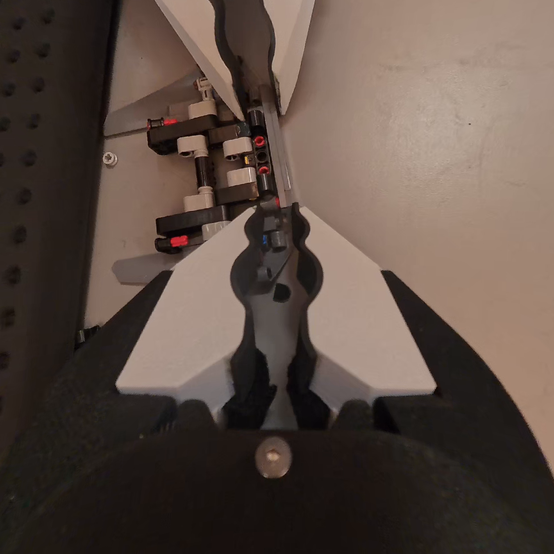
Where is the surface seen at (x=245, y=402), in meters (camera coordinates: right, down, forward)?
(-0.015, 0.059, 0.162)

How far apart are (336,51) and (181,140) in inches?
3.74

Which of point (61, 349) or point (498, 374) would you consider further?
point (61, 349)

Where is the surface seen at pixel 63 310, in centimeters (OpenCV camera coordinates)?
(-11.4, 1.6, 17.2)

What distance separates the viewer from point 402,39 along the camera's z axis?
14.6cm

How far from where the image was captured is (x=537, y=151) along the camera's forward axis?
13.4 cm

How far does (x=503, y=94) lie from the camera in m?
0.136

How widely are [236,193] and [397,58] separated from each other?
107 millimetres

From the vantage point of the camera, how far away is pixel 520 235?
0.136m

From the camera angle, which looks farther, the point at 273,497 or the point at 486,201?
the point at 486,201

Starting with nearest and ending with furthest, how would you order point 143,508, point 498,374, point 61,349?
point 143,508 < point 498,374 < point 61,349

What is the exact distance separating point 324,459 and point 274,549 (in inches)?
0.50

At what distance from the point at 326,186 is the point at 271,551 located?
139 millimetres

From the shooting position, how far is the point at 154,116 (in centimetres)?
17.4

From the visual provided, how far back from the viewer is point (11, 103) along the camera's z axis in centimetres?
17.2

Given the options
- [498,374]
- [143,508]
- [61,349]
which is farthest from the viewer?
[61,349]

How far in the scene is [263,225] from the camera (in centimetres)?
14.2

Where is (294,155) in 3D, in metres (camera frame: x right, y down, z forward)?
(0.009, -0.065, 0.158)

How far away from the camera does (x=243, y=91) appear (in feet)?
0.479

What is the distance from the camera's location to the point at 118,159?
0.183 m

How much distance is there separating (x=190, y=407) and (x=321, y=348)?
0.098 feet

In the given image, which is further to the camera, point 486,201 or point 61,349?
point 61,349

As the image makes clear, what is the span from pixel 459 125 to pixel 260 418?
0.553 ft
